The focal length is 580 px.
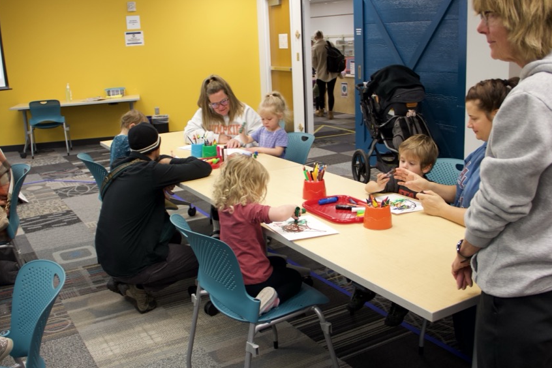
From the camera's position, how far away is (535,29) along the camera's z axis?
4.35 feet

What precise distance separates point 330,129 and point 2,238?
20.8 feet

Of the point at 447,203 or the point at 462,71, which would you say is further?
the point at 462,71

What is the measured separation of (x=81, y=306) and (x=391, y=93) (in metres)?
3.44

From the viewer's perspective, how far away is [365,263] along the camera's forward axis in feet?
6.68

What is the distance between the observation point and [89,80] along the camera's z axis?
875 cm

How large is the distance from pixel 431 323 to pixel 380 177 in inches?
33.2

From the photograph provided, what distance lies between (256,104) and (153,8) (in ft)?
7.26

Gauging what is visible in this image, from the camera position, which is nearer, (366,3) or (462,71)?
(462,71)

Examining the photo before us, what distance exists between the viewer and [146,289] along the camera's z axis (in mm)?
3356

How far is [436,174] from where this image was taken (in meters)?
3.14

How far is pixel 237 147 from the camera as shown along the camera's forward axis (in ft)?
13.6

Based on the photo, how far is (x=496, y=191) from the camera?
52.8 inches

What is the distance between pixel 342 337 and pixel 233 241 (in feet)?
2.89

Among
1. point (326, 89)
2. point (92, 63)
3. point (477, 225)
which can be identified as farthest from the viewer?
point (326, 89)

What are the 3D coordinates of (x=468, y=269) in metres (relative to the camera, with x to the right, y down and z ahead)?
(0.54, 0.24, 1.64)

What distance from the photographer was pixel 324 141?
27.0ft

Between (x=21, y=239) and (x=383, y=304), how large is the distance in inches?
120

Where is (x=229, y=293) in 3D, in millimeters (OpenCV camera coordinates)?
(-182, 426, 2259)

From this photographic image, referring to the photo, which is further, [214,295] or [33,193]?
[33,193]

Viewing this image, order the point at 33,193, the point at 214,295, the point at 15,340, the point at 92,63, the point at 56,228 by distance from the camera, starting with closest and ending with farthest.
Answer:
1. the point at 15,340
2. the point at 214,295
3. the point at 56,228
4. the point at 33,193
5. the point at 92,63

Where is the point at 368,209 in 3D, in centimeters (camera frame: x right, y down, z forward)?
(38, 11, 239)

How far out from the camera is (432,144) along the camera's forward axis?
119 inches
